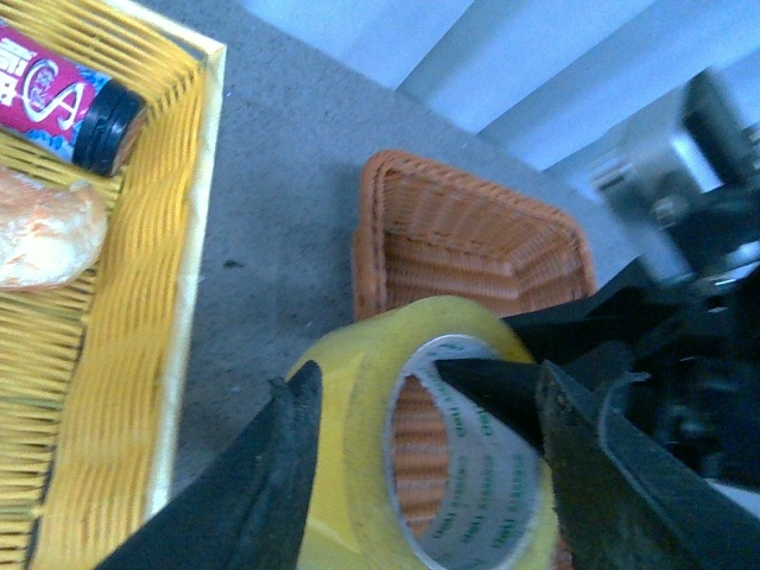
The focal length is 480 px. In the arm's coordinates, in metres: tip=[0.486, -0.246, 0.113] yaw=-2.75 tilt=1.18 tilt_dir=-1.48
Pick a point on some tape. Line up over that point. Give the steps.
Tape: at (358, 441)
Where the gripper would land: (334, 419)
Gap right in the image ≈ 0.008 m
Gap up in the image ≈ -0.004 m
Image right, in the arm's axes = (cos(yaw), sin(yaw)) = (cos(-2.75), sin(-2.75)) = (-0.924, -0.382)
Image up, in the arm's axes = (-sin(yaw), cos(yaw)) = (0.382, -0.924)
Move = gap right × image right + gap up × image up = 0.008 × (-0.924, -0.382) + (-0.004) × (0.382, -0.924) = (-0.009, 0.001) m
New position = tip + move = (0.486, -0.246) + (-0.009, 0.001) = (0.477, -0.245) m
Length of the move = √((-0.009)² + 0.001²) = 0.009 m
Already lined up (within 0.02 m)? 0.009 < 0.02, so yes
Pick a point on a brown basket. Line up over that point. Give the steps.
Brown basket: at (475, 238)
Where the gripper would land: (334, 419)
Gap right in the image ≈ 0.196 m
Gap up in the image ≈ 0.223 m
Image right, in the arm's axes = (cos(yaw), sin(yaw)) = (cos(-2.75), sin(-2.75)) = (-0.924, -0.382)
Image up, in the arm's axes = (-sin(yaw), cos(yaw)) = (0.382, -0.924)
Move = gap right × image right + gap up × image up = 0.196 × (-0.924, -0.382) + 0.223 × (0.382, -0.924) = (-0.096, -0.281) m
New position = tip + move = (0.486, -0.246) + (-0.096, -0.281) = (0.390, -0.527) m
Length of the move = √((-0.096)² + (-0.281)²) = 0.297 m
Already lined up (within 0.02 m)? 0.297 ≥ 0.02, so no
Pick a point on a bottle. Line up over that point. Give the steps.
Bottle: at (59, 89)
Where the gripper would land: (334, 419)
Gap right in the image ≈ -0.105 m
Gap up in the image ≈ 0.156 m
Image right, in the arm's axes = (cos(yaw), sin(yaw)) = (cos(-2.75), sin(-2.75)) = (-0.924, -0.382)
Image up, in the arm's axes = (-sin(yaw), cos(yaw)) = (0.382, -0.924)
Move = gap right × image right + gap up × image up = -0.105 × (-0.924, -0.382) + 0.156 × (0.382, -0.924) = (0.157, -0.104) m
New position = tip + move = (0.486, -0.246) + (0.157, -0.104) = (0.643, -0.350) m
Length of the move = √(0.157² + (-0.104)²) = 0.188 m
Already lined up (within 0.02 m)? 0.188 ≥ 0.02, so no
